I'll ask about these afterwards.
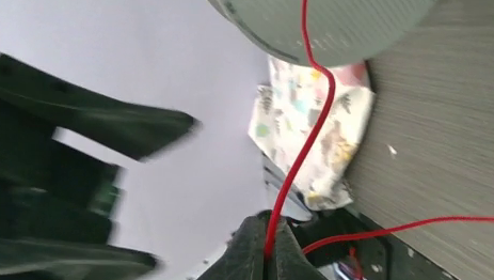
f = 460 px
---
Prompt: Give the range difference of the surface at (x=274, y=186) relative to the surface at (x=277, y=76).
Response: 12.0 cm

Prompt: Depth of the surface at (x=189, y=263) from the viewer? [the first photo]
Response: 88.6 cm

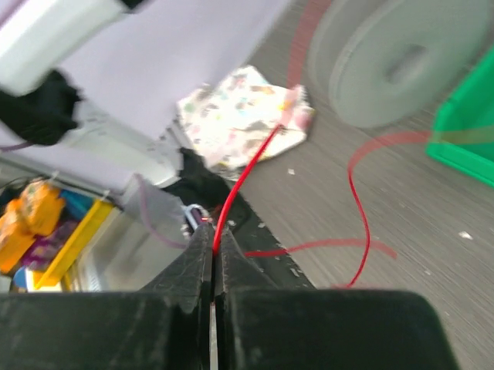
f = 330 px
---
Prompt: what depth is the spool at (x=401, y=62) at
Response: 43.6 cm

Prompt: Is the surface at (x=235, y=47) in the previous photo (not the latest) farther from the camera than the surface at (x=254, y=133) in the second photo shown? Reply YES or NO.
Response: YES

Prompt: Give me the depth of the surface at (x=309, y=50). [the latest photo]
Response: 68.3 cm

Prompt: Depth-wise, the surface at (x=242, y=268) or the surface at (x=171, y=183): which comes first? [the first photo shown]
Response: the surface at (x=242, y=268)

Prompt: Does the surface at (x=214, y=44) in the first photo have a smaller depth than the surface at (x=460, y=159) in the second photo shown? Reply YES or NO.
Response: NO

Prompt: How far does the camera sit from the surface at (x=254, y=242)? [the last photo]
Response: 60.9 cm

